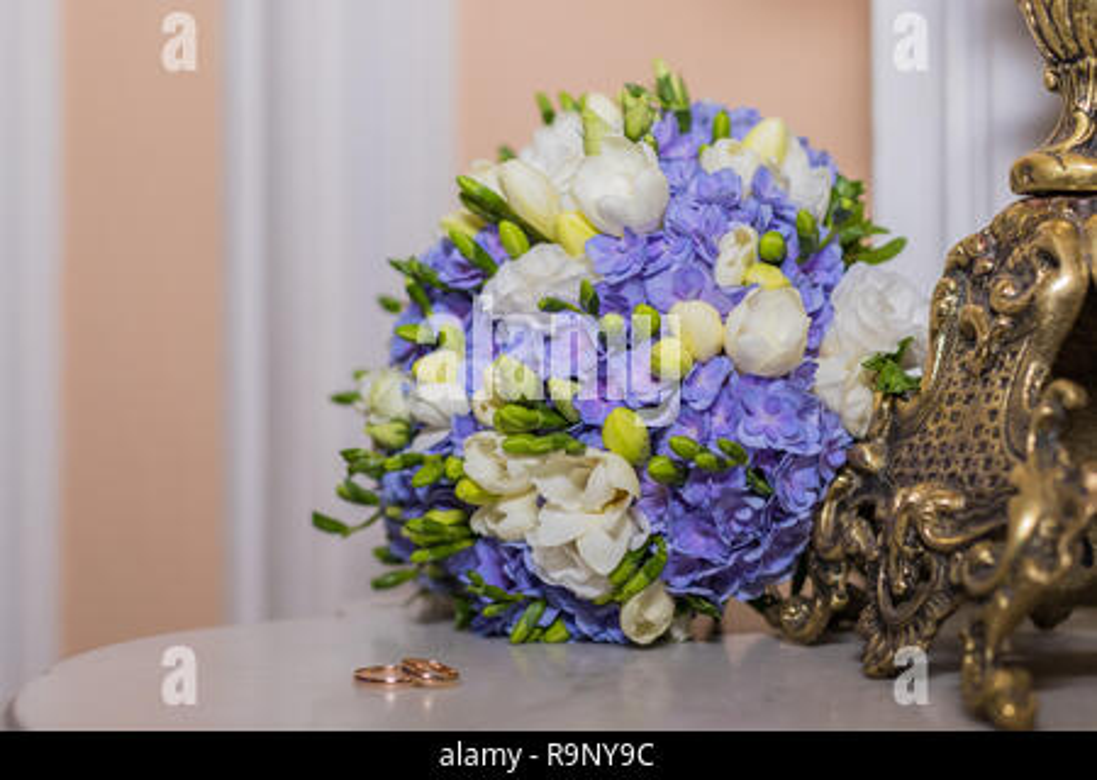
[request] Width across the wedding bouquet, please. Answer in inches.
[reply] 9.3
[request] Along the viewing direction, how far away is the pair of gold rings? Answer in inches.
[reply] 31.7
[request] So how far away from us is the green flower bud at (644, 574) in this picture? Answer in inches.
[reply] 33.1
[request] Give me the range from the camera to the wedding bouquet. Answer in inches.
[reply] 32.8
